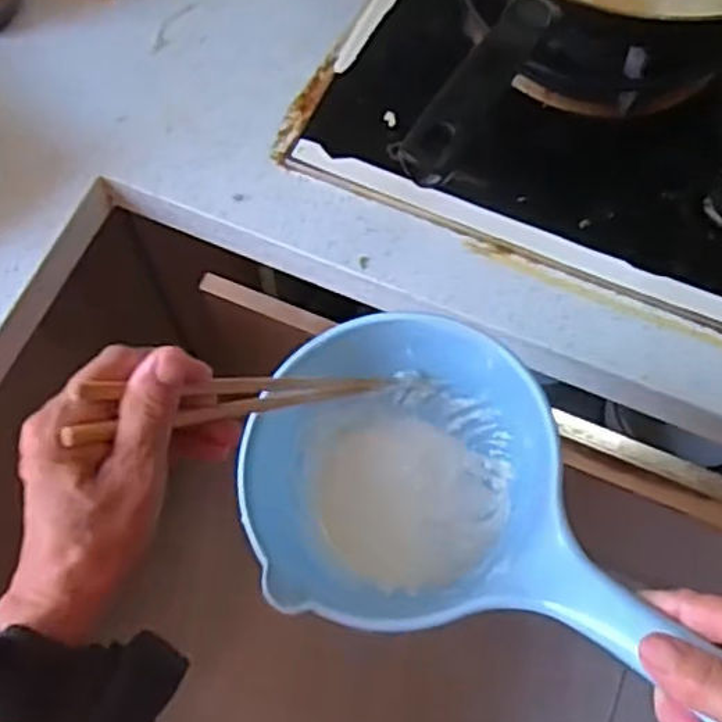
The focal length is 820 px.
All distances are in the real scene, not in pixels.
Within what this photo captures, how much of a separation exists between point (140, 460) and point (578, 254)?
0.39 m

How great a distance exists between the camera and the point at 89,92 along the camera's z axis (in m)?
0.69

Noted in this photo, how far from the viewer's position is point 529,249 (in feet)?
2.04

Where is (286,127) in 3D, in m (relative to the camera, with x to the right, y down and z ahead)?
(-0.061, -0.191, 0.661)

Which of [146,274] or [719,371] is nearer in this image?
[719,371]

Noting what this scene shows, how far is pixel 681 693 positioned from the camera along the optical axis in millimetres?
341

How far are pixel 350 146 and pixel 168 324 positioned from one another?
1.077 ft

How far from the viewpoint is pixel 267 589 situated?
0.43m

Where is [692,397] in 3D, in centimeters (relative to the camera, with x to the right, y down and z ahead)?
(23.2, 2.5, 58.4)

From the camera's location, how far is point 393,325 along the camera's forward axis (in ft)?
1.66

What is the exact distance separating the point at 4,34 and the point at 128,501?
550mm

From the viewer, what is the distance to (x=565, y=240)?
61.7 cm

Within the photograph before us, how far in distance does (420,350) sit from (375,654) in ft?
2.77

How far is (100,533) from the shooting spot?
1.136 ft

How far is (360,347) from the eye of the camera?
1.641 ft

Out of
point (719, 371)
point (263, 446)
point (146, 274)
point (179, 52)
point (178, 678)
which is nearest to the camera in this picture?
point (178, 678)

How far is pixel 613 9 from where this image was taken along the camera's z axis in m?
0.53

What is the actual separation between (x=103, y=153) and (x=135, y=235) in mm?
142

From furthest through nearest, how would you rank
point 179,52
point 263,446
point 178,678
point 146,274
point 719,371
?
point 146,274 → point 179,52 → point 719,371 → point 263,446 → point 178,678

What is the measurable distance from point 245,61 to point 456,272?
10.39 inches

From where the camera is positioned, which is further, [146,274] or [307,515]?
[146,274]

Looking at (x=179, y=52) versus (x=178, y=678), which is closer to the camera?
(x=178, y=678)

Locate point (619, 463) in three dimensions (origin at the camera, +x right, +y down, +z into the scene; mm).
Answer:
(195, 77, 629)
